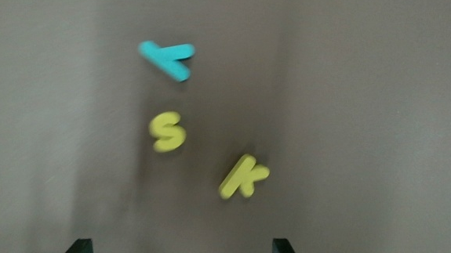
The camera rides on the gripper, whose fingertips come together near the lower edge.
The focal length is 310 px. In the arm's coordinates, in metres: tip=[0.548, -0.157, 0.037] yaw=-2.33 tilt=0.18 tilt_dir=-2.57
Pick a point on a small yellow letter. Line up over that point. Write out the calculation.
Small yellow letter: at (171, 135)
Spot straight below the gripper: (175, 212)
Offset right in the picture ~ -0.001 m
Offset up in the picture ~ 0.053 m
Picture right, in the arm's axes = (cos(yaw), sin(yaw)) = (cos(-2.33), sin(-2.33)) = (-0.688, -0.725)
Picture up, in the arm's axes = (-sin(yaw), cos(yaw)) = (0.725, -0.688)
Move = offset right * picture right + offset up * picture up = -0.001 * (-0.688, -0.725) + 0.053 * (0.725, -0.688) = (0.039, -0.036) m
Goal = tip + move = (0.548, -0.157) + (0.039, -0.036) = (0.587, -0.193) m
Distance to move = sqrt(0.039**2 + (-0.036)**2) = 0.053 m
Lined up before the move (within 0.02 m)? 0.053 >= 0.02, so no
